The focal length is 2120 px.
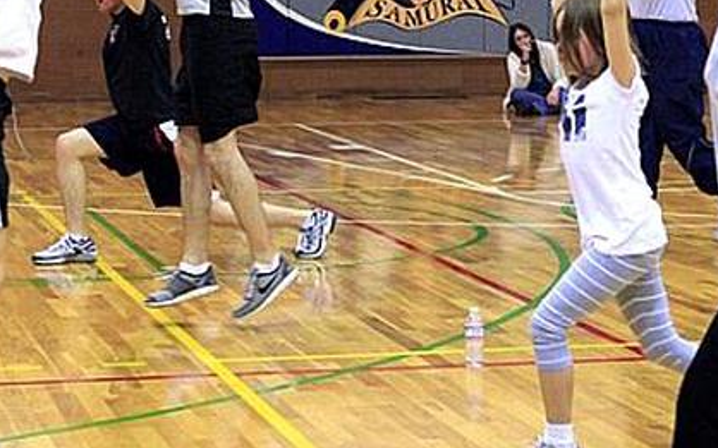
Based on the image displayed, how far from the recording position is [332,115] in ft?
64.6

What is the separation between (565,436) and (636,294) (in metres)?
0.49

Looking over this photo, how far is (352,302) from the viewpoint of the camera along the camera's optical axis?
982 cm

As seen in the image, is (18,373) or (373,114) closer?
(18,373)

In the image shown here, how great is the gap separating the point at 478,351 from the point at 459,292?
5.53ft

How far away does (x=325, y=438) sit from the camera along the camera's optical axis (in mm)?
7116

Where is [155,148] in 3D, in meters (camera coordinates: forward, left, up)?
(10.81, 1.04, 0.39)

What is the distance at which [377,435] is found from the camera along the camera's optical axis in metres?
7.16

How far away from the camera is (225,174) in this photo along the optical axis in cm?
938

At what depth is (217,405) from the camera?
762cm

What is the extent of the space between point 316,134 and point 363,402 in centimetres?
1034

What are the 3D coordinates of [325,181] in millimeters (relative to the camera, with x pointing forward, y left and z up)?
(14619, 231, 297)

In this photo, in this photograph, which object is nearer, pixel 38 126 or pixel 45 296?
pixel 45 296

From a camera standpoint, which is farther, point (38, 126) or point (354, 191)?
point (38, 126)

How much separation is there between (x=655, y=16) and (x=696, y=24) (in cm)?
23

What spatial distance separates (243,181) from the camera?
9.36 meters

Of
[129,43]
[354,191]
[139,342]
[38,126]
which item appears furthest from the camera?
[38,126]

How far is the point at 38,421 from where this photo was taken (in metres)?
7.41

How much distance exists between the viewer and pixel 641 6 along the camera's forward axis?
11.7 m

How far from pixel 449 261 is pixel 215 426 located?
390 centimetres

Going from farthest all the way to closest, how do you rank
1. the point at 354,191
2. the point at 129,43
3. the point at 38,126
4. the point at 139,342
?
1. the point at 38,126
2. the point at 354,191
3. the point at 129,43
4. the point at 139,342

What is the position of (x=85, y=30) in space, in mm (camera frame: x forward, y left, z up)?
(20659, 2668, 1892)

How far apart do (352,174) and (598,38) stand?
853 cm
